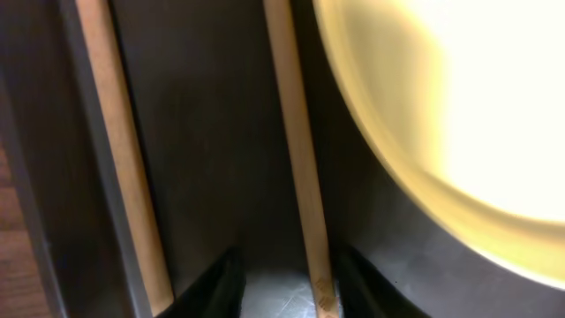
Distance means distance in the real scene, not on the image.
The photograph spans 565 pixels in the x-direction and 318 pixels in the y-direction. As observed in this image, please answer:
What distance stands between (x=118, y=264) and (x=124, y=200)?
0.023 metres

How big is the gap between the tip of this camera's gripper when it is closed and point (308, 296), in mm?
16

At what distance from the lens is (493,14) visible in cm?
8.3

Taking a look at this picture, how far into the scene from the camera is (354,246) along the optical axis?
0.302 ft

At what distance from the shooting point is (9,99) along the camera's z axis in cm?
9.0

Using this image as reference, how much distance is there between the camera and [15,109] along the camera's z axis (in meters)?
0.090

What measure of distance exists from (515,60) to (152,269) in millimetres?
129

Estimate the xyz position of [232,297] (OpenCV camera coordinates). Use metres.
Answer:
(-0.015, 0.039, 0.080)

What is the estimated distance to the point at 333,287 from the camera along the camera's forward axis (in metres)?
0.073

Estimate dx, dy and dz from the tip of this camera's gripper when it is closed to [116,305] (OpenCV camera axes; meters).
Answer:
(-0.056, 0.016, 0.001)

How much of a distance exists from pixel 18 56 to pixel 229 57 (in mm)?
65

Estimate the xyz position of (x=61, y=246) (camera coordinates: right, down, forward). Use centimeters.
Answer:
(-7.5, 2.9, 9.6)

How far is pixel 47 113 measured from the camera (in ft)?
0.293

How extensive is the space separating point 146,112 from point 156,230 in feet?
0.122

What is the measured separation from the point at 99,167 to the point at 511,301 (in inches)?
5.58

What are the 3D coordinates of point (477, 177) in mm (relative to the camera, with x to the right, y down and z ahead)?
(59, 6, 87)

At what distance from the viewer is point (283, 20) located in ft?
0.264

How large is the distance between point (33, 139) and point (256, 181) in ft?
0.242

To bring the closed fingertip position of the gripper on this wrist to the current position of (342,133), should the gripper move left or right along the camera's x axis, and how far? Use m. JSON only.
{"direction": "right", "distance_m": 0.019}

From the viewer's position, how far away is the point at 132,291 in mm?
95

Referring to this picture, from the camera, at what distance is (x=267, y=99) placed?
87 mm
